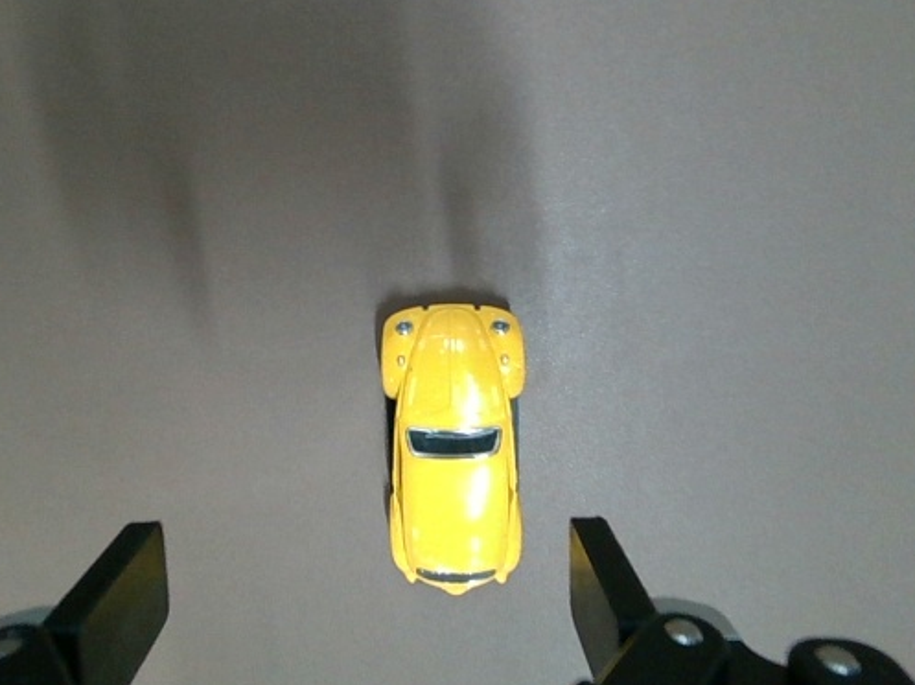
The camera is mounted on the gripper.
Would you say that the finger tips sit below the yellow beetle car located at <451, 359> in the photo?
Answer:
Yes.
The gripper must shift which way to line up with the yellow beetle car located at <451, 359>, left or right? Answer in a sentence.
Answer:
In this image, the yellow beetle car located at <451, 359> sits on the gripper's right.
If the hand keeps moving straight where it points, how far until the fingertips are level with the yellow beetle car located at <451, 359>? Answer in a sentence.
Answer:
The axial distance from the jaws to the yellow beetle car located at <451, 359> is 5.2 cm.
